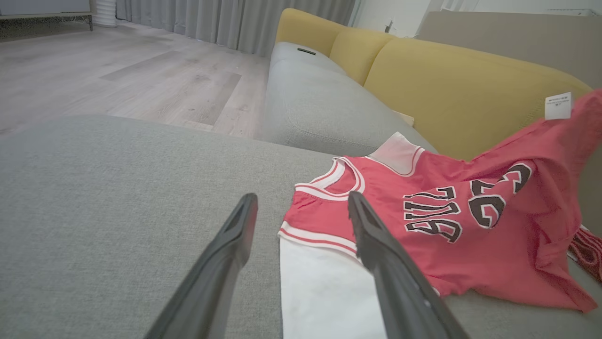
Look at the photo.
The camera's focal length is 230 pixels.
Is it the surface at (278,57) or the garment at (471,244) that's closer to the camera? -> garment at (471,244)
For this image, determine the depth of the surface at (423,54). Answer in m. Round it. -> 1.04
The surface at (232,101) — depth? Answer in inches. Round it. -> 61
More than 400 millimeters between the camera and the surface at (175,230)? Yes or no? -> no
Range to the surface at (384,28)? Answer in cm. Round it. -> 210
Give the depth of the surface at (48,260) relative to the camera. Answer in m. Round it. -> 0.16
